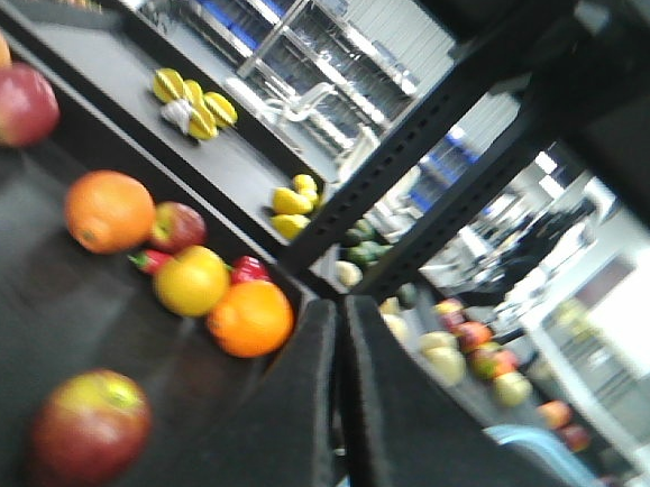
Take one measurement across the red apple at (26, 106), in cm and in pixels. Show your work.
Physical size ≈ 9.3 cm
Endpoints: (26, 65), (26, 145)
Size in the image = 145 - 65 = 80 px
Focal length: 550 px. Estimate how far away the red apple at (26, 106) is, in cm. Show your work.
Depth = focal length · physical size / size in the image = 550 · 9.3 / 80 = 63.9 cm
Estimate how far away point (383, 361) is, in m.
0.089
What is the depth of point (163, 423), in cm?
51.0
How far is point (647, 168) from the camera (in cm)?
86.5
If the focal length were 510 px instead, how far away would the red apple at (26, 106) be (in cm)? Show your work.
Depth = focal length · physical size / size in the image = 510 · 9.3 / 80 = 59.3 cm
